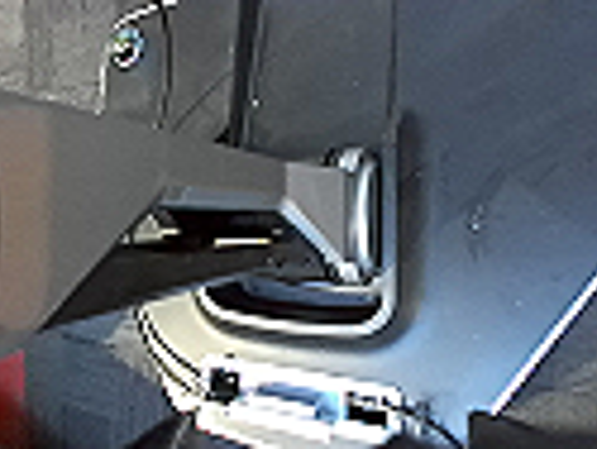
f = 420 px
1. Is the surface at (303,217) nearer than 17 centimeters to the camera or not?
nope
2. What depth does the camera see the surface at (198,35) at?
53.6 centimeters
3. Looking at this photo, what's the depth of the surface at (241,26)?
51.9 centimeters
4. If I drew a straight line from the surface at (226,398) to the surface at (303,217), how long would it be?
26.9 centimeters
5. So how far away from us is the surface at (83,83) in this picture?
93.9 centimeters
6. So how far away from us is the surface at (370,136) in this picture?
45.9 centimeters
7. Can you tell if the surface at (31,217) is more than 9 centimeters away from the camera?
yep
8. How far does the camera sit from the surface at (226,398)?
45.4 centimeters
